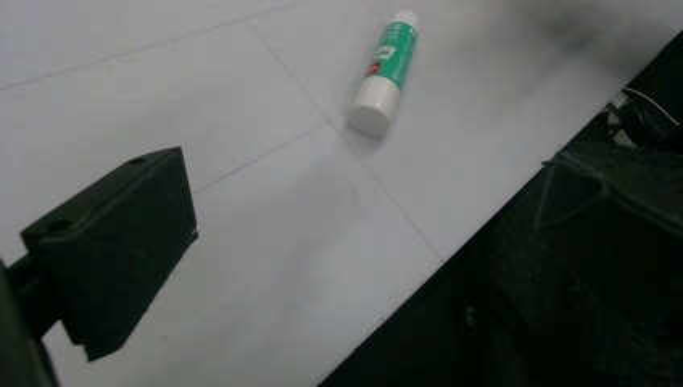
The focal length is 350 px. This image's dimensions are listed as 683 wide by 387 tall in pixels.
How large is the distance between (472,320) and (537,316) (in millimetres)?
40

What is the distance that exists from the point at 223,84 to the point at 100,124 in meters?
0.066

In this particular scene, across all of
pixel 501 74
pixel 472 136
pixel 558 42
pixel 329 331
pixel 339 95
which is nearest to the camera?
pixel 329 331

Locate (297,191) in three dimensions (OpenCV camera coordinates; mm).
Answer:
(-24, -1, 190)

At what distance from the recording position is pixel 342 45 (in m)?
0.244

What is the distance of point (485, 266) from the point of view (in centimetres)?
23.7

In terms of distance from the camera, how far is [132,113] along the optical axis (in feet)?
0.594

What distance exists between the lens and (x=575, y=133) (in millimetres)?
280

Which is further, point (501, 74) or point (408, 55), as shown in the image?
point (501, 74)

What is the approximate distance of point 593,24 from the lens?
36.2cm

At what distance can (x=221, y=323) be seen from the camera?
0.153m

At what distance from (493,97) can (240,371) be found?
0.250 metres

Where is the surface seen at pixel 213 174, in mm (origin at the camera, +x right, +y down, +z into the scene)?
(-66, -10, 180)

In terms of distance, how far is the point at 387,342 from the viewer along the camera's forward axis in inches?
8.08

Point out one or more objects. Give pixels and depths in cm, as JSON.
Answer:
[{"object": "glue stick", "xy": [387, 68], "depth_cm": 21.2}]

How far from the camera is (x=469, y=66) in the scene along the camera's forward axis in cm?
27.4

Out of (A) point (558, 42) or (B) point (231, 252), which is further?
(A) point (558, 42)

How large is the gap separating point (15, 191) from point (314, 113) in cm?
14.9
